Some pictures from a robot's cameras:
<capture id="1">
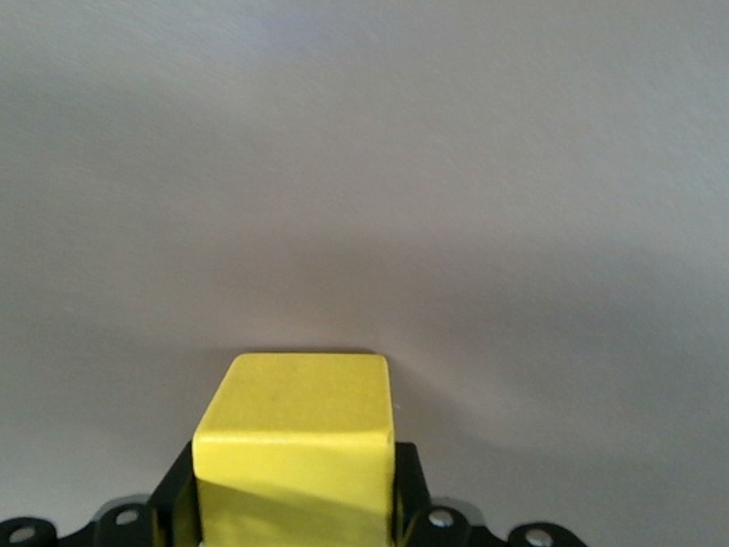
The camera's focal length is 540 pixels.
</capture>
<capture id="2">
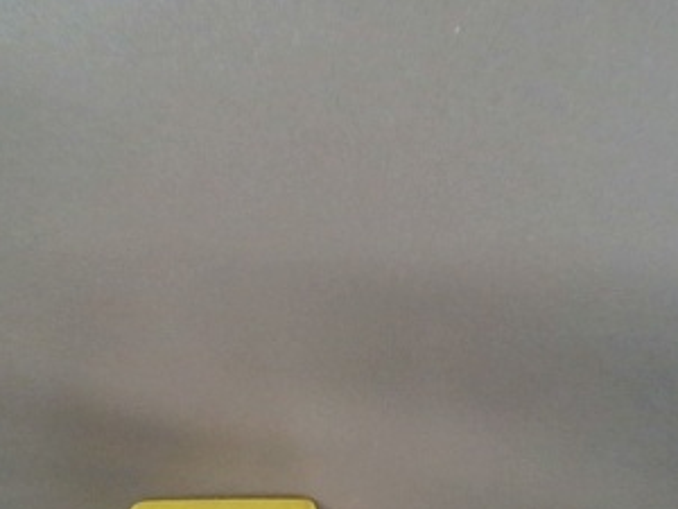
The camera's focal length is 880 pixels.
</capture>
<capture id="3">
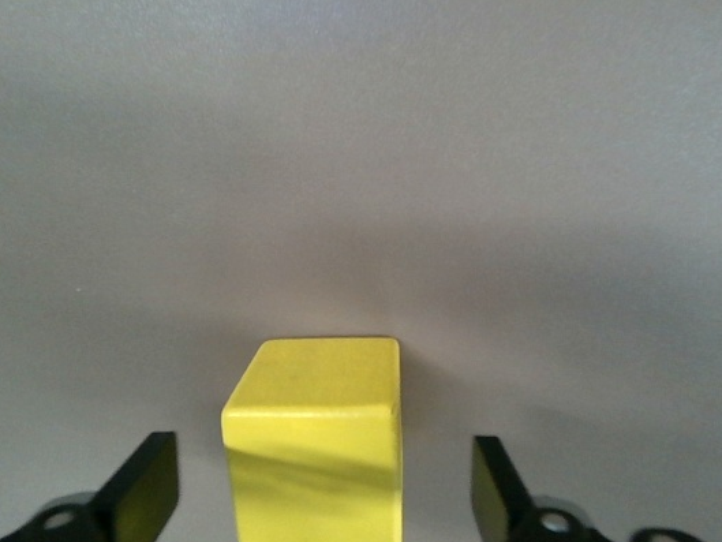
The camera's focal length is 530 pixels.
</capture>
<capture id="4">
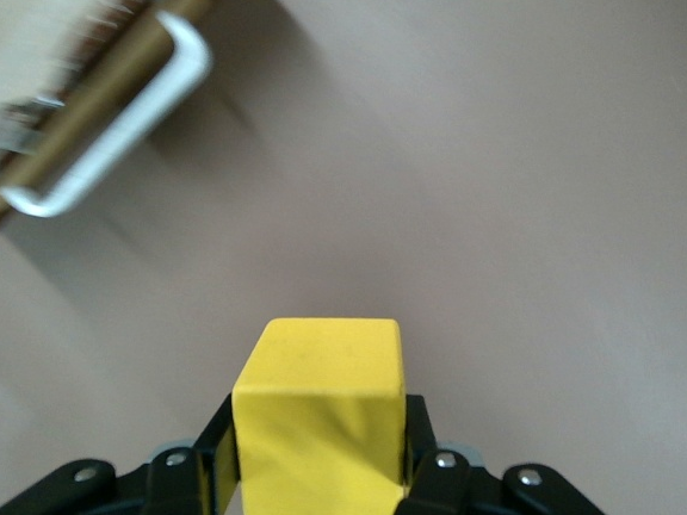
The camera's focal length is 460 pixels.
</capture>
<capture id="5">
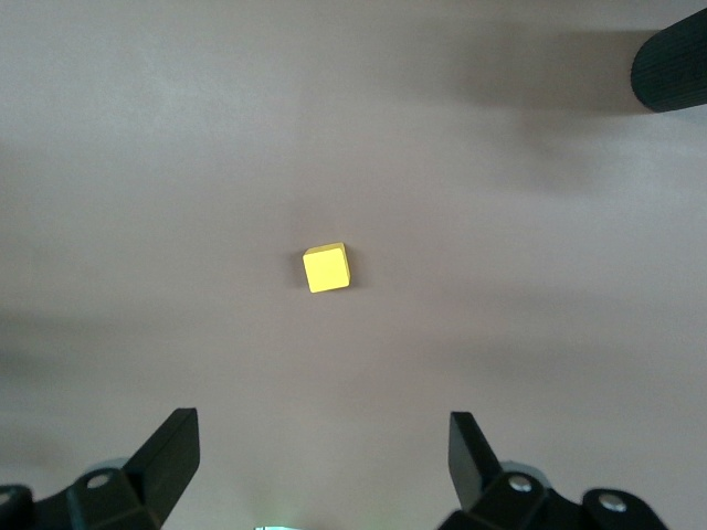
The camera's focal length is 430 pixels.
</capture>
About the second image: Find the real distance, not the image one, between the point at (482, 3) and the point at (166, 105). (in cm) 7.5 cm.
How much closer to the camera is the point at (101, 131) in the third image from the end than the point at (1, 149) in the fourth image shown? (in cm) 11.2 cm.
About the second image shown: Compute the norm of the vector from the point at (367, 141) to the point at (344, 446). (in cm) 7.7 cm.
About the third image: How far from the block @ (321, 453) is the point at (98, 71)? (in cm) 13.8 cm.
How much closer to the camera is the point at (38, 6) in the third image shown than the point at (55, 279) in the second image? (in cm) 5.1 cm.
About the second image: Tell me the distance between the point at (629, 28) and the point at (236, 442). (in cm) 13.5 cm.
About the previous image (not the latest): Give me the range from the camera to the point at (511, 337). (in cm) 44.2 cm.
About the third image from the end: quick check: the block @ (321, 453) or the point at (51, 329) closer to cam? The block @ (321, 453).
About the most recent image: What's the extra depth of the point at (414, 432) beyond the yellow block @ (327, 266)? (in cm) 10.4 cm.
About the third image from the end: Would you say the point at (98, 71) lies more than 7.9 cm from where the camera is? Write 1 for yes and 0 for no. 1
